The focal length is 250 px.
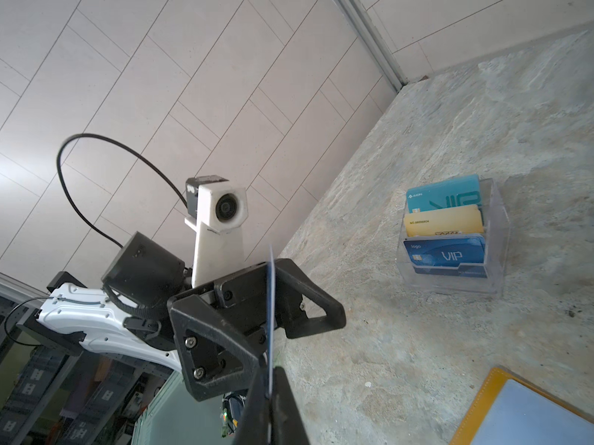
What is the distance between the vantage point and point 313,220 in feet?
2.262

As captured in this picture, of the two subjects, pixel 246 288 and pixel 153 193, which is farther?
pixel 153 193

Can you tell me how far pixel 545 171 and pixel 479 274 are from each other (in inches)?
6.09

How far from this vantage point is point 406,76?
0.783m

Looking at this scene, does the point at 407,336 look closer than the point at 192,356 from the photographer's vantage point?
No

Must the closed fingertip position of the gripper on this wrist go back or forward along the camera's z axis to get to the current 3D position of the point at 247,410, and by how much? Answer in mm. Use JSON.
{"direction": "back", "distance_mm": 22}

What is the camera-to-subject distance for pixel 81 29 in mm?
503

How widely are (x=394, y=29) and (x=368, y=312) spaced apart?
0.661 metres

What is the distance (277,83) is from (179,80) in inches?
9.72

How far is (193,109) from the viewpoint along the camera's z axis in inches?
24.37

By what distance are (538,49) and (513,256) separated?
37.7cm

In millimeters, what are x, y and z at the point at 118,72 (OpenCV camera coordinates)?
(-408, -319, 542)

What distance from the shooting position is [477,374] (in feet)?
0.922

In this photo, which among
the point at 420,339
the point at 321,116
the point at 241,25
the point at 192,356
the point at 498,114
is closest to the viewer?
the point at 192,356

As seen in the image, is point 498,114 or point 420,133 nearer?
point 498,114

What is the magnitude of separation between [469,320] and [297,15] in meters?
0.715

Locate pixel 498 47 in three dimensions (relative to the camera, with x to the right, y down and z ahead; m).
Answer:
(0.395, -0.326, 0.587)

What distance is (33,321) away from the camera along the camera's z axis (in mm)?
302

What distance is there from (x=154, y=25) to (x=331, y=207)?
568mm

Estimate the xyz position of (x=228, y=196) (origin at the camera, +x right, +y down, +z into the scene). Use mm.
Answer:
(-54, -18, 190)

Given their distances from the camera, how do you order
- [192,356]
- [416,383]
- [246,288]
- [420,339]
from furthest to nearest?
[420,339], [416,383], [246,288], [192,356]

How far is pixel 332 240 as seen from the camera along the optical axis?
22.92 inches

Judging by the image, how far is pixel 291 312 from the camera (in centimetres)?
21.6

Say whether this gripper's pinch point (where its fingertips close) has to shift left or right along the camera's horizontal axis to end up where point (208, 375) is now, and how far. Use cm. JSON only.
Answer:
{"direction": "left", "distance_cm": 4.7}

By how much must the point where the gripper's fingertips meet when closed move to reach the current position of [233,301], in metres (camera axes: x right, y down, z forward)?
(-0.038, 0.003, 0.103)

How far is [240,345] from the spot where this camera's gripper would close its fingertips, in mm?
48

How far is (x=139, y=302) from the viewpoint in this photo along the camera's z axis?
9.30 inches
